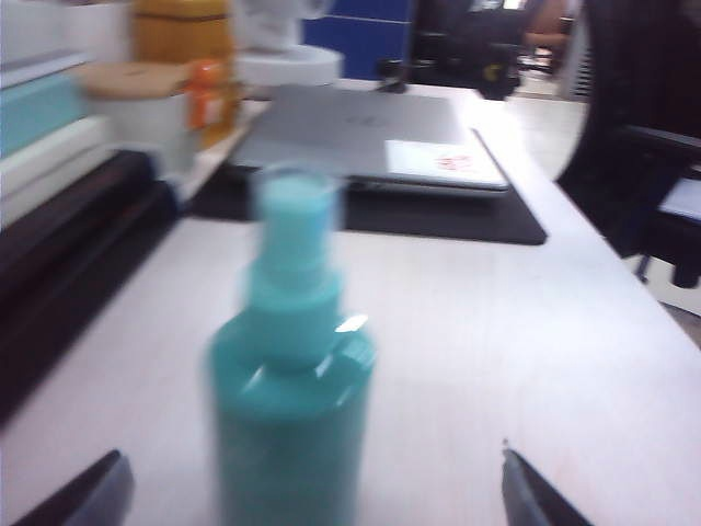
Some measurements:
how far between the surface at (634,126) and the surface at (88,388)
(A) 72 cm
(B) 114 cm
B
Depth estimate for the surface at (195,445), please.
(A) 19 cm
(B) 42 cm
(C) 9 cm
A
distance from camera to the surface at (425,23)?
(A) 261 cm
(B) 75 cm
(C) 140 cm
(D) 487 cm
A
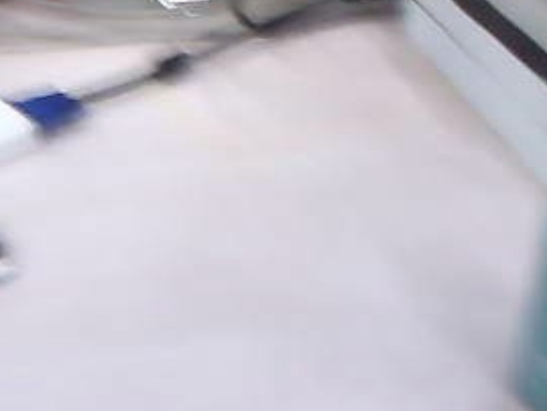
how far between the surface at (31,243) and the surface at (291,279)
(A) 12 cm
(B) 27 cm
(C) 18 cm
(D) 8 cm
A
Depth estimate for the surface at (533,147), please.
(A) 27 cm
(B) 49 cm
B
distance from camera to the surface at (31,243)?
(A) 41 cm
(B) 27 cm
A
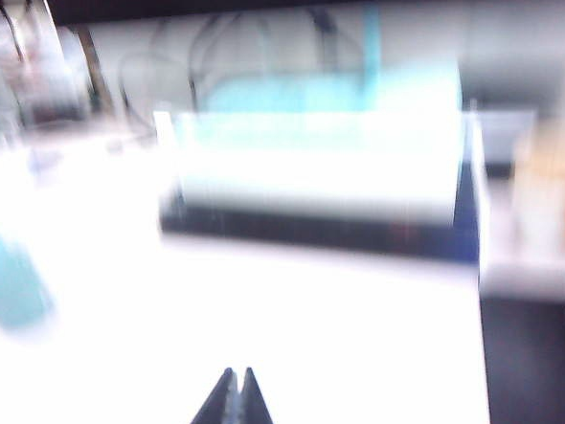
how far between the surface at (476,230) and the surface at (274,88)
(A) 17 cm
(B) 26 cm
B
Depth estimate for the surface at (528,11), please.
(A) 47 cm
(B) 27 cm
A
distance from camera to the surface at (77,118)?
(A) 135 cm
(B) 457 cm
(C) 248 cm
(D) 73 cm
D
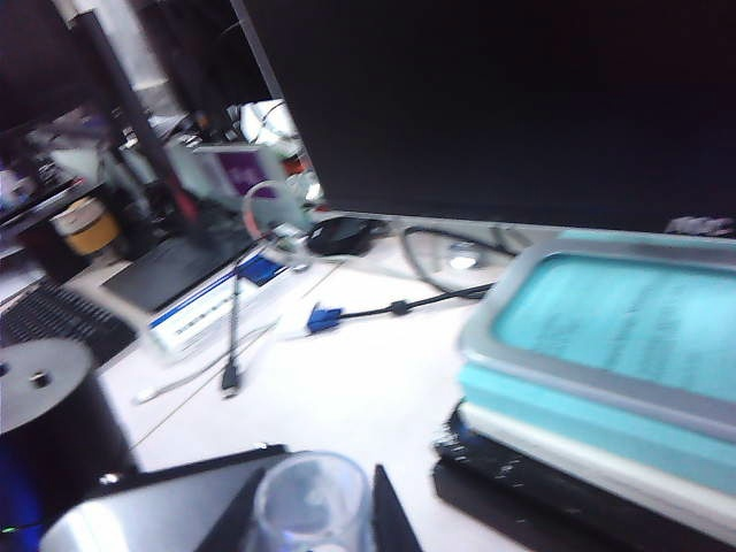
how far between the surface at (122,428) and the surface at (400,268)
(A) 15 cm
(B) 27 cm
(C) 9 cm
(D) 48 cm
D
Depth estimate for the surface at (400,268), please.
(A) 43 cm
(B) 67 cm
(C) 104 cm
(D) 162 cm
B
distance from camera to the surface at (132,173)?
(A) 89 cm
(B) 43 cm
A
